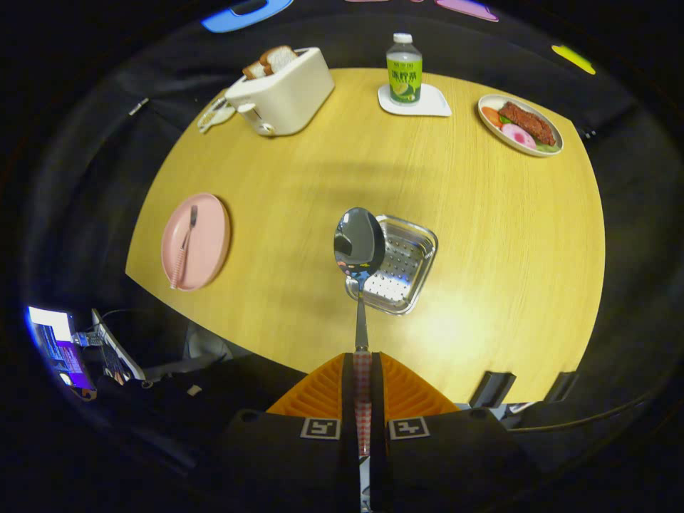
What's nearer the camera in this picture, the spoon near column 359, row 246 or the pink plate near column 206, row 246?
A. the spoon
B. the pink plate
A. the spoon
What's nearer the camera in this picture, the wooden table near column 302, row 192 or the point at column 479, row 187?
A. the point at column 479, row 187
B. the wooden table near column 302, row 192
A. the point at column 479, row 187
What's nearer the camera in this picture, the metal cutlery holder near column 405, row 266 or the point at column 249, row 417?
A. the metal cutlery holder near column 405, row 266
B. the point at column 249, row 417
B. the point at column 249, row 417
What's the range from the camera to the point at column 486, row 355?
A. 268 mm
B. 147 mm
A. 268 mm
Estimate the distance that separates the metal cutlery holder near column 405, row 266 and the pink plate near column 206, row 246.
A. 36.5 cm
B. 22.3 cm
A. 36.5 cm
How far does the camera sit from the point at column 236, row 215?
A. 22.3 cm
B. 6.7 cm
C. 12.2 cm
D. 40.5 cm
D. 40.5 cm
